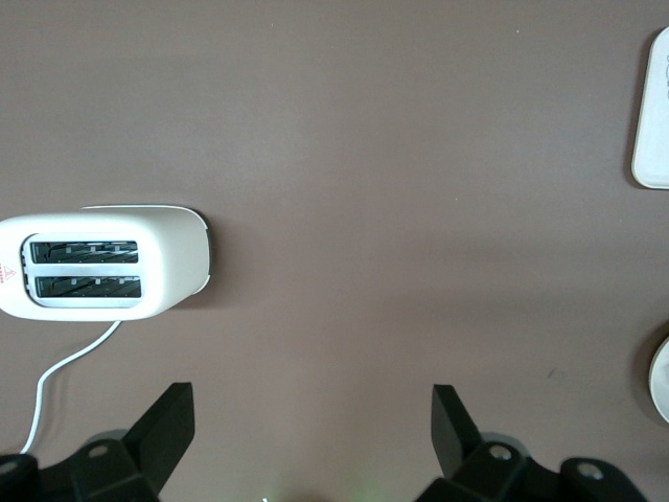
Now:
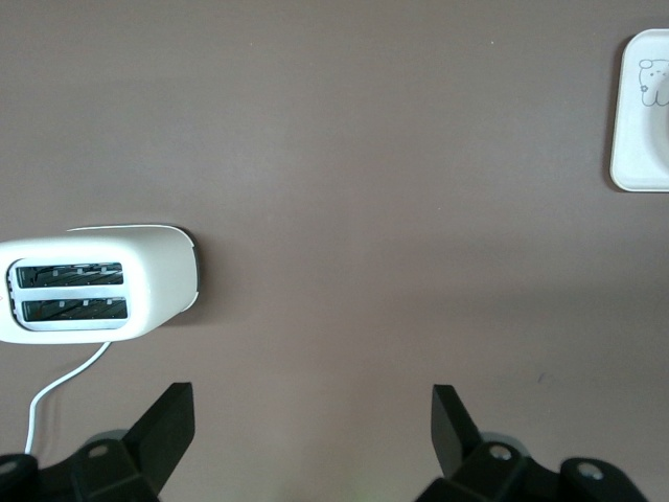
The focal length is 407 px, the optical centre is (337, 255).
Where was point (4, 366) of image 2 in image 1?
[13, 343]
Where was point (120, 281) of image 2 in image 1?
[135, 260]
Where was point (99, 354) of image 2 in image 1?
[110, 332]
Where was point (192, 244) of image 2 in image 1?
[206, 226]
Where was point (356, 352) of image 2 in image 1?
[367, 342]
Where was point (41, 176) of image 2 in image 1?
[55, 153]
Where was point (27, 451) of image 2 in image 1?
[34, 428]
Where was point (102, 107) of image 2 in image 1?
[119, 84]
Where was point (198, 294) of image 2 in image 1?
[209, 277]
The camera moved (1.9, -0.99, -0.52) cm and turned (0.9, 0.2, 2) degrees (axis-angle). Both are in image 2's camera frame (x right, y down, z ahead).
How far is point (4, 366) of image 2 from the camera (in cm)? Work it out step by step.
In image 1: (13, 343)
Lens distortion: small
Corrected for the turn = (13, 343) rotated by (-0.9, -0.2, -2) degrees = (13, 361)
Parallax in x = 13 - 4 = 9 px, too small to triangulate
Estimated depth: about 65.9 cm
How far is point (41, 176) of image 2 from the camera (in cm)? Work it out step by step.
In image 1: (55, 153)
Lens distortion: small
Corrected for the turn = (55, 153) rotated by (-0.9, -0.2, -2) degrees = (51, 169)
Parallax in x = 51 - 41 = 10 px
Pixels from centre = 51 - 337 = -286 px
Depth = (focal length * move right - pixels from centre * move ahead) / parallax = (407 * 1.9 - (-286) * (-0.52)) / 10 = (773.3 - 148.72) / 10 = 624.58 / 10 = 62.5 cm
